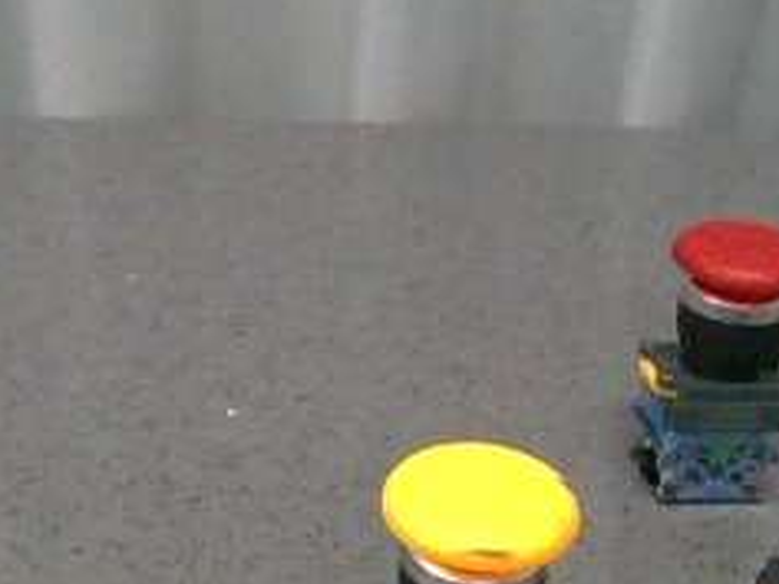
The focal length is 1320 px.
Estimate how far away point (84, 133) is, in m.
0.660
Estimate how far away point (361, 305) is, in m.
0.493
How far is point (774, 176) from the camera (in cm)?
61.5
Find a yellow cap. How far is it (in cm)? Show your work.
Position in the image: (480, 509)
Edges: (384, 511), (579, 511)
Span in the image = 579 - 384 = 195 px
Actual span: about 3.7 cm
Depth = focal length * actual span / span in the image = 1320 * 3.7 / 195 = 25.0 cm
